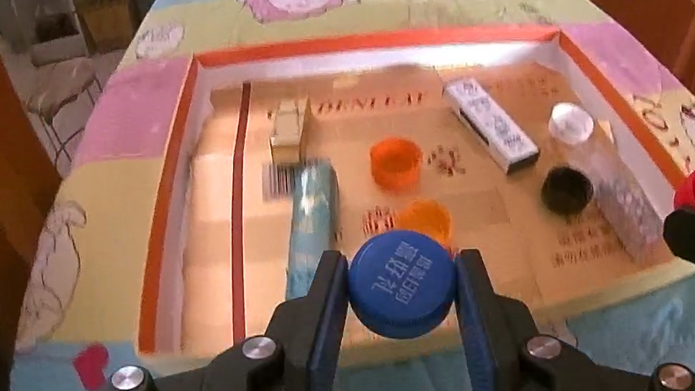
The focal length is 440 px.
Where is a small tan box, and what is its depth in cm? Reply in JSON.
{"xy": [289, 129], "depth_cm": 24.9}
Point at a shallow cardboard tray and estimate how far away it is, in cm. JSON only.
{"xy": [170, 163], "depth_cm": 22.6}
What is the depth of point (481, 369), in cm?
7.9
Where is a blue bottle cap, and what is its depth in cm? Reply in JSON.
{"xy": [404, 284], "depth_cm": 11.0}
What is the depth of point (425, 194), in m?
0.248
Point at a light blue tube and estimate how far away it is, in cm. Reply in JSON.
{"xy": [309, 222], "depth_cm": 21.6}
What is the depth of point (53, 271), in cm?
18.5
